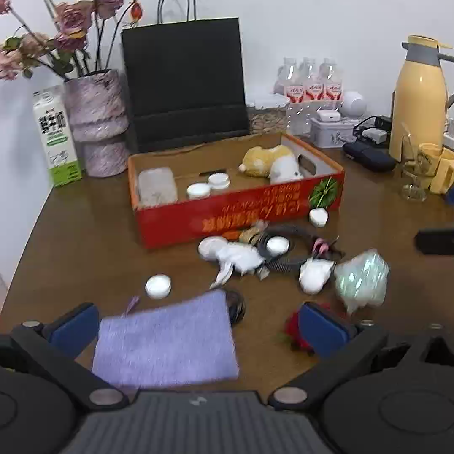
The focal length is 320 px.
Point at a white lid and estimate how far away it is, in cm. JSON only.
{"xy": [158, 285], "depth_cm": 37.5}
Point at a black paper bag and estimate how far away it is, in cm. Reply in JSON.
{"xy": [185, 84], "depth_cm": 63.0}
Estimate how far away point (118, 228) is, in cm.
51.4
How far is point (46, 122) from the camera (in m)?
0.62
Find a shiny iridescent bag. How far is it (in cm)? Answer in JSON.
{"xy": [363, 278], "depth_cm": 29.4}
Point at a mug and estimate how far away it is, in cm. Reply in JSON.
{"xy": [439, 168], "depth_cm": 48.0}
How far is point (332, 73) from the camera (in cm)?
73.6
